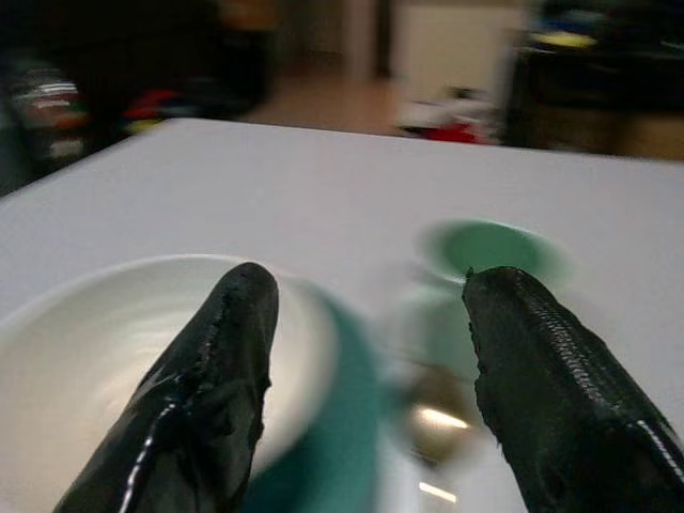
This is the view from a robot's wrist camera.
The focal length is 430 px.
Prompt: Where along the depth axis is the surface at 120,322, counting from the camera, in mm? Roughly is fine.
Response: approximately 241 mm

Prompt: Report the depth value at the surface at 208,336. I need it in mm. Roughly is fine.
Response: approximately 69 mm

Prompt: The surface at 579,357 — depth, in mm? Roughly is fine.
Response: approximately 64 mm

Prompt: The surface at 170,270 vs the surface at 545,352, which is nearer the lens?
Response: the surface at 545,352

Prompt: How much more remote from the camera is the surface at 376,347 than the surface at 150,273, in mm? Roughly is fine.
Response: approximately 40 mm

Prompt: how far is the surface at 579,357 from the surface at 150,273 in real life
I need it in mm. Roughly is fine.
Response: approximately 238 mm

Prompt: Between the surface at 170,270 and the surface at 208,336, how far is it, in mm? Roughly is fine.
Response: approximately 202 mm

